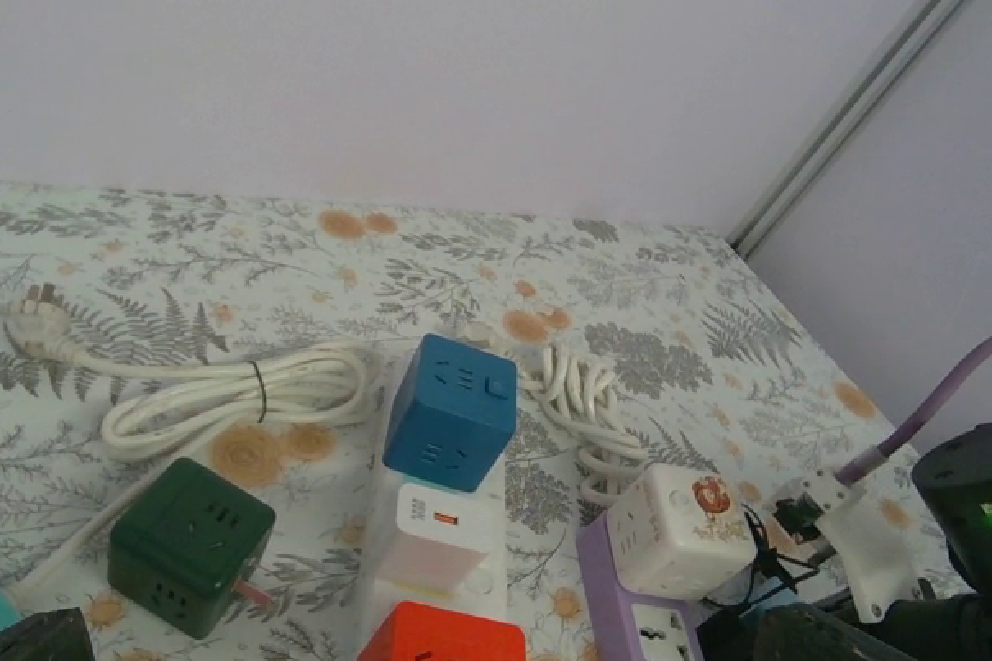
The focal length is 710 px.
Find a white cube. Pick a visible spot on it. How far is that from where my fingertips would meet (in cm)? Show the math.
Where the fingertips would meet: at (418, 646), depth ≈ 9.5 cm
White cube: at (678, 527), depth ≈ 37.8 cm
Forward = object depth − fingertip depth = 37.8 − 9.5 = 28.3 cm
Right of the fingertips ≈ 14.4 cm
Down from the fingertips ≈ 3.9 cm
Total distance = √(forward² + right² + down²) = √(28.3² + 14.4² + 3.9²) = 32.0 cm
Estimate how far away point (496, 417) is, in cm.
38.6
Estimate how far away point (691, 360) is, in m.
0.655
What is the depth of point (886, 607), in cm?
34.4
